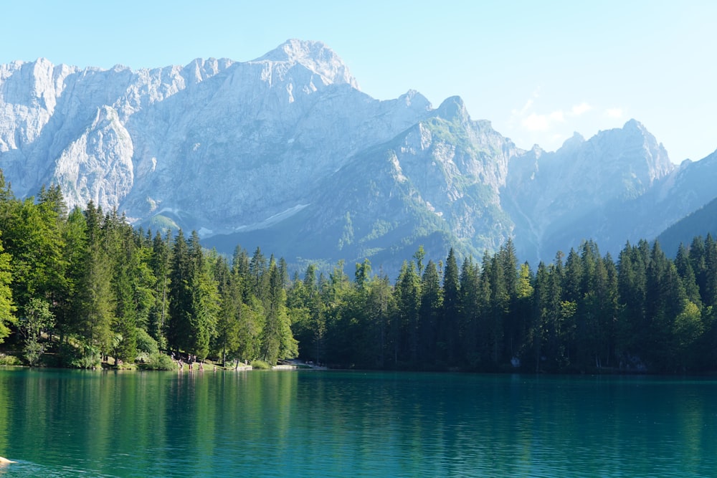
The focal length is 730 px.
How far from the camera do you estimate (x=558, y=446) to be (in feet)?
148

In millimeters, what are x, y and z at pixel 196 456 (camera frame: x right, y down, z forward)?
(-8369, 11282, 37719)

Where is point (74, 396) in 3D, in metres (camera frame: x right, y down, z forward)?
(-23.47, 13.06, 60.31)

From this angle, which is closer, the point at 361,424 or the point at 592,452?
the point at 592,452

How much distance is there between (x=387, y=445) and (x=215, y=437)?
1042cm

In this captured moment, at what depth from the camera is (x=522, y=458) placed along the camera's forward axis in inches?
1590

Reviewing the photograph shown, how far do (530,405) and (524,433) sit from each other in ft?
71.3

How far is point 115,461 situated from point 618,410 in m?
48.8

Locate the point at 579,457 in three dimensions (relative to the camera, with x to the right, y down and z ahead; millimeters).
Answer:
(12502, 12360, 41188)

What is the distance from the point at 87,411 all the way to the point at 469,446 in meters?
27.0

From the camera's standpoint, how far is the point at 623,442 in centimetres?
4750

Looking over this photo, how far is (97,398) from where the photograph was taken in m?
60.0

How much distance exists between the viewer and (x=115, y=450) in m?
38.3

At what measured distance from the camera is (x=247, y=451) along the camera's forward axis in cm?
3969

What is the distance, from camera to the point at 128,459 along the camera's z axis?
119 feet

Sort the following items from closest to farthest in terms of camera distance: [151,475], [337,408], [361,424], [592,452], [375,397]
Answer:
[151,475] → [592,452] → [361,424] → [337,408] → [375,397]

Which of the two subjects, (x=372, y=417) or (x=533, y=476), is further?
(x=372, y=417)

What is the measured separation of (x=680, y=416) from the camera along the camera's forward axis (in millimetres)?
63656

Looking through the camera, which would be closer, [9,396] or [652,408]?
[9,396]

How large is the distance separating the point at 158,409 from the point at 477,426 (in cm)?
2412

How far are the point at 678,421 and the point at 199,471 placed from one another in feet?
139

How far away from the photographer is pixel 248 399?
224 ft

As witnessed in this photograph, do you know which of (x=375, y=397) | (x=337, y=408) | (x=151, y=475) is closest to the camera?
(x=151, y=475)
